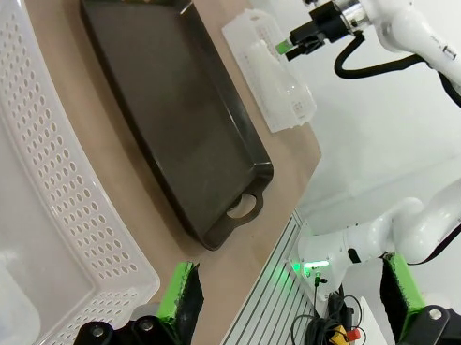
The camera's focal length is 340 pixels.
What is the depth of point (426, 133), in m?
1.58
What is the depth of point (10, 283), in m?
0.15
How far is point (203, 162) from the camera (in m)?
0.51
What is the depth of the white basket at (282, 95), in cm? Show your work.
Real size ≈ 27.8 cm
Opposite edges: (243, 13), (297, 125)
Size in the image = √((297 − 243)² + (125 − 13)²) = 124 px
Distance from the camera = focal length × real size / size in the image = 340 × 27.8 / 124 = 76.2 cm
